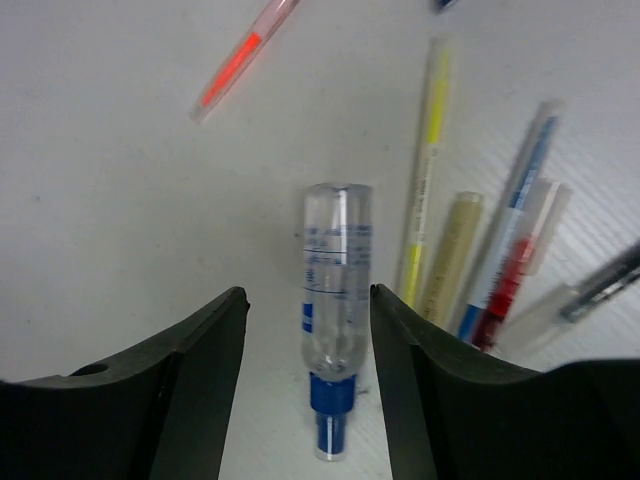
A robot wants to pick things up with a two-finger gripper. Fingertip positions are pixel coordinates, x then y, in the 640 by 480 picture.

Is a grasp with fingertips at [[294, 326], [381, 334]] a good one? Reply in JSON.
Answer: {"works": true}

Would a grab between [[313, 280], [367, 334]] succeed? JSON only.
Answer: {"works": false, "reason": "too_narrow"}

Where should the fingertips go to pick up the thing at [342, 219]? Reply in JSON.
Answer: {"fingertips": [[287, 323], [390, 330]]}

